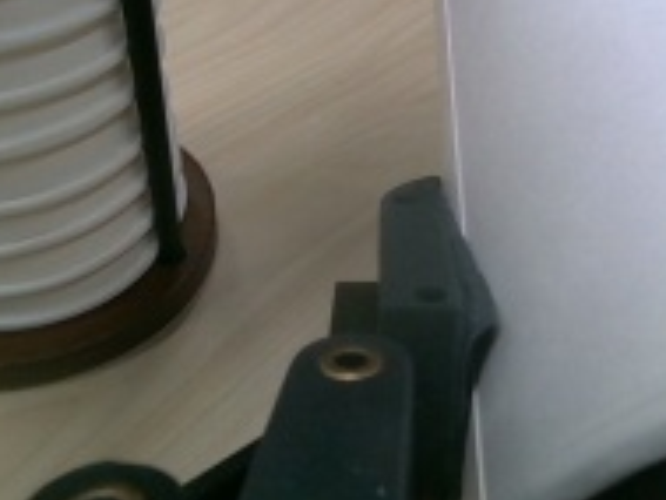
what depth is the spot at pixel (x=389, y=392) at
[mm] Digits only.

68

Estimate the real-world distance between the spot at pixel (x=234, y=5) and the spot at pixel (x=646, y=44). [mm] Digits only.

309

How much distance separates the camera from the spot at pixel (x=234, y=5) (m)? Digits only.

0.360

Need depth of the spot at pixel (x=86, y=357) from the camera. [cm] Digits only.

20.6

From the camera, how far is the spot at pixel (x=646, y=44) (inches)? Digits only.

3.0

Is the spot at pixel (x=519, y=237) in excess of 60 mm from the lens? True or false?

true

